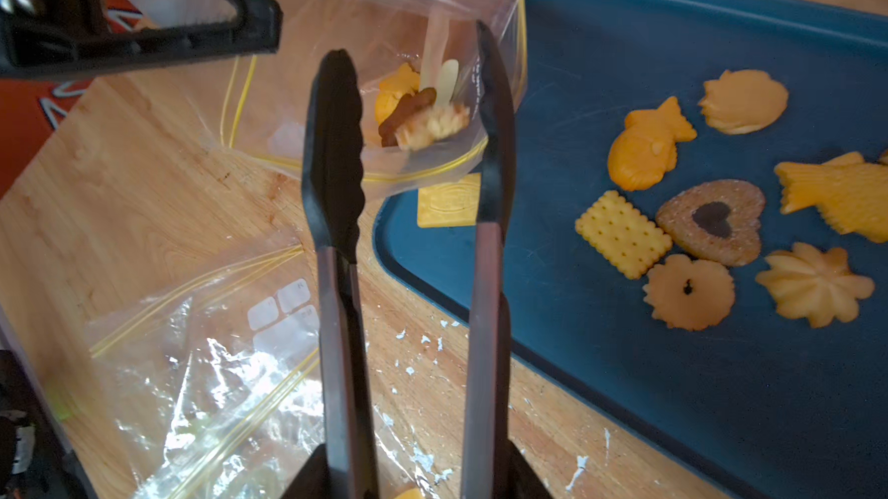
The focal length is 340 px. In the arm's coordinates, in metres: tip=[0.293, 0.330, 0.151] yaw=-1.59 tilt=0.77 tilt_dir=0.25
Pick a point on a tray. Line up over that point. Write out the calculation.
Tray: pixel (673, 56)
Spot straight below the gripper: (417, 459)
Offset right in the picture ≈ 0.149 m
Offset up in the picture ≈ 0.218 m
Picture right, in the arm's axes = (cos(yaw), sin(yaw)) = (cos(-1.59), sin(-1.59)) = (-0.019, -1.000)
Picture up, in the arm's axes = (-sin(yaw), cos(yaw)) = (1.000, -0.019)
Move = offset right * picture right + offset up * picture up = 0.149 * (-0.019, -1.000) + 0.218 * (1.000, -0.019) = (0.215, -0.153) m
Goal = tip + move = (0.293, 0.330) + (0.215, -0.153) = (0.508, 0.177) m
Distance to move = sqrt(0.215^2 + (-0.153)^2) = 0.264 m
Already lined up (within 0.02 m)? 0.264 >= 0.02, so no
